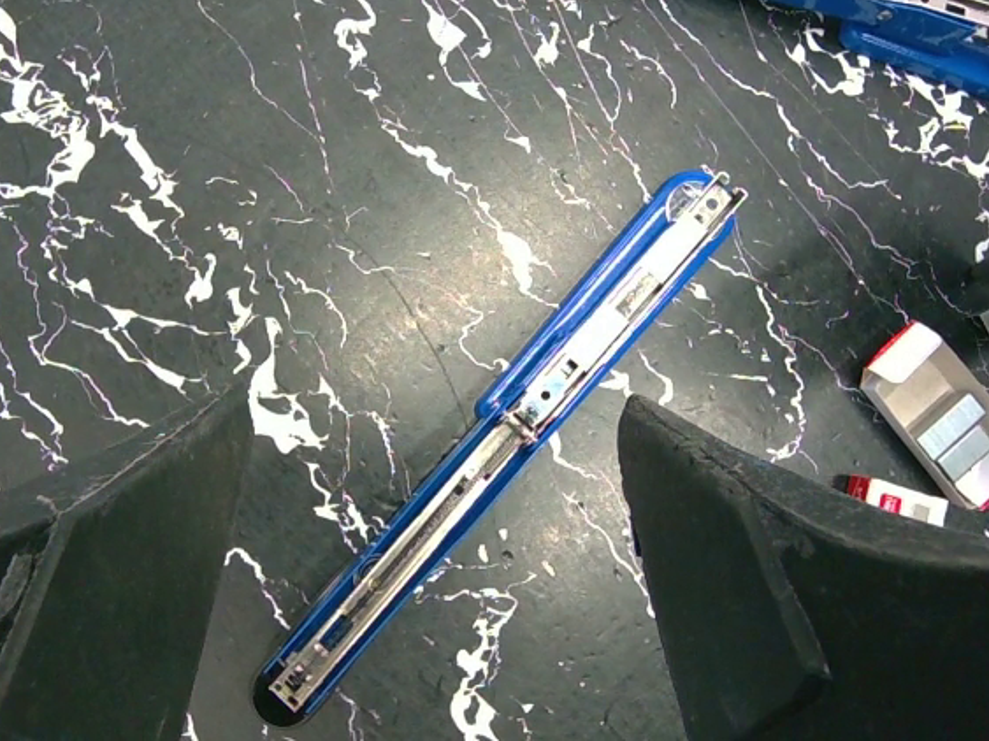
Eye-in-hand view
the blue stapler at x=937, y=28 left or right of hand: right
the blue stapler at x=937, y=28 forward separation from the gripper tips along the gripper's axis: 228 mm
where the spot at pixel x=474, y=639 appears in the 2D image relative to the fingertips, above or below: below
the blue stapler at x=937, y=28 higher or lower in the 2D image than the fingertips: higher
